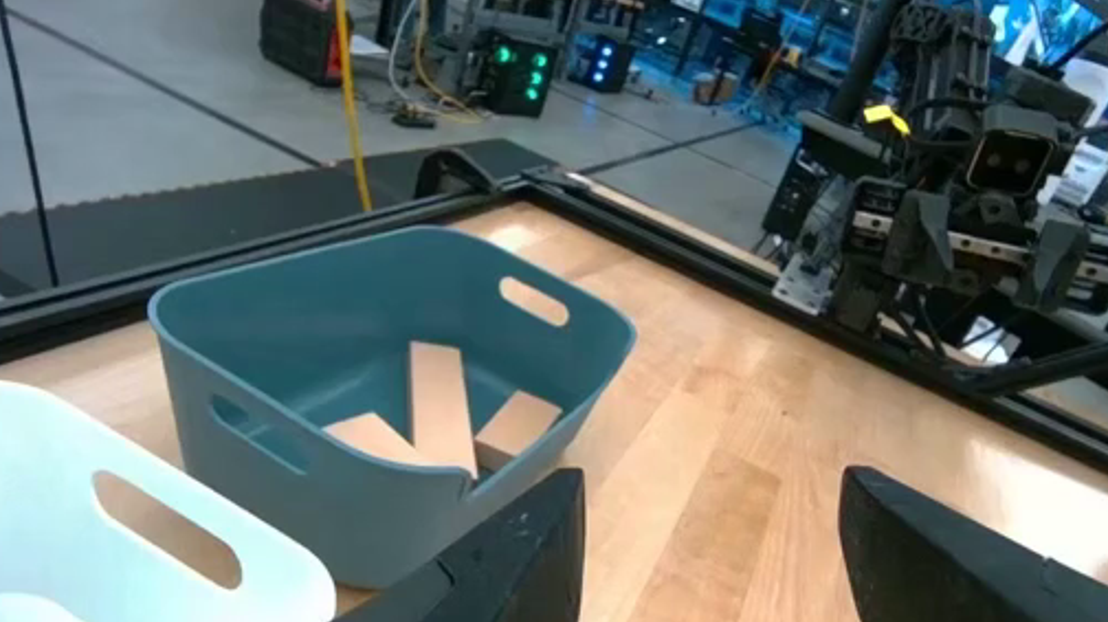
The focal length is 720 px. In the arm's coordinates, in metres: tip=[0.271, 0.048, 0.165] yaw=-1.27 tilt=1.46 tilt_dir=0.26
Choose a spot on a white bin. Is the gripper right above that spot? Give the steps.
White bin: at (60, 579)
Spot straight below the gripper: below the picture
Offset right in the picture ~ -0.156 m
Offset up in the picture ~ 0.086 m
Picture right, in the arm's axes = (cos(yaw), sin(yaw)) = (cos(-1.27), sin(-1.27)) = (0.296, -0.955)
Picture up, in the arm's axes = (-sin(yaw), cos(yaw)) = (0.955, 0.296)
Move = offset right * picture right + offset up * picture up = -0.156 * (0.296, -0.955) + 0.086 * (0.955, 0.296) = (0.036, 0.174) m
Goal = tip + move = (0.271, 0.048) + (0.036, 0.174) = (0.307, 0.222) m
Distance to move = sqrt(0.036**2 + 0.174**2) = 0.178 m
Lined up (within 0.02 m)? 0.178 >= 0.02, so no
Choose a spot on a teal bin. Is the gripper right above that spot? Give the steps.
Teal bin: at (291, 330)
Spot straight below the gripper: below the picture
Offset right in the picture ~ -0.148 m
Offset up in the picture ~ 0.229 m
Picture right, in the arm's axes = (cos(yaw), sin(yaw)) = (cos(-1.27), sin(-1.27)) = (0.296, -0.955)
Picture up, in the arm's axes = (-sin(yaw), cos(yaw)) = (0.955, 0.296)
Move = offset right * picture right + offset up * picture up = -0.148 * (0.296, -0.955) + 0.229 * (0.955, 0.296) = (0.175, 0.209) m
Goal = tip + move = (0.271, 0.048) + (0.175, 0.209) = (0.446, 0.257) m
Distance to move = sqrt(0.175**2 + 0.209**2) = 0.273 m
Lined up (within 0.02 m)? 0.273 >= 0.02, so no
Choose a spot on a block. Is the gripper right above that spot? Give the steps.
Block: at (526, 418)
Spot straight below the gripper: below the picture
Offset right in the picture ~ -0.027 m
Offset up in the picture ~ 0.260 m
Picture right, in the arm's axes = (cos(yaw), sin(yaw)) = (cos(-1.27), sin(-1.27)) = (0.296, -0.955)
Picture up, in the arm's axes = (-sin(yaw), cos(yaw)) = (0.955, 0.296)
Move = offset right * picture right + offset up * picture up = -0.027 * (0.296, -0.955) + 0.260 * (0.955, 0.296) = (0.240, 0.103) m
Goal = tip + move = (0.271, 0.048) + (0.240, 0.103) = (0.511, 0.151) m
Distance to move = sqrt(0.240**2 + 0.103**2) = 0.261 m
Lined up (within 0.02 m)? 0.261 >= 0.02, so no
